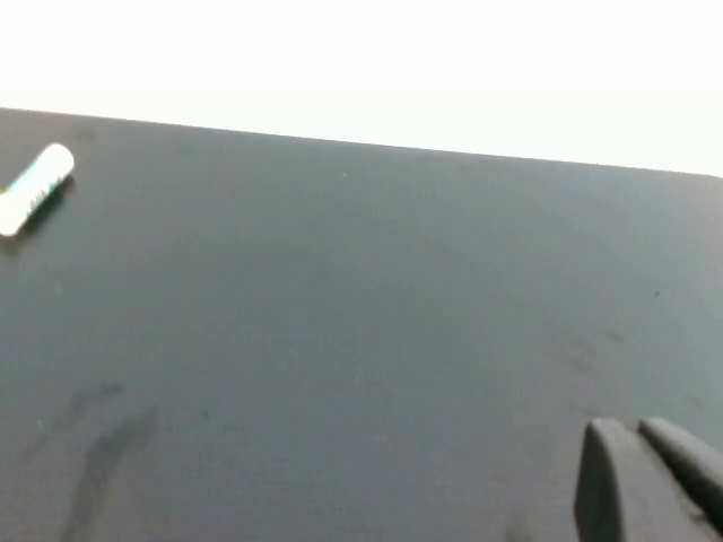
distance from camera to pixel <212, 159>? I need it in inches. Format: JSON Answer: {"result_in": 19}
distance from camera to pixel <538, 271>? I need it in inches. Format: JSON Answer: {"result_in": 17}
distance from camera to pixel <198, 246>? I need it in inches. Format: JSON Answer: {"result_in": 16}
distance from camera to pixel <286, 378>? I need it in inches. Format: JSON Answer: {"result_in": 13}
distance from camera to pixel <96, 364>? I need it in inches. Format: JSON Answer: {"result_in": 13}
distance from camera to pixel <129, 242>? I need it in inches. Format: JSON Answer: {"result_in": 16}
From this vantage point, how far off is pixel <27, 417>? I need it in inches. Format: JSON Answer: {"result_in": 12}
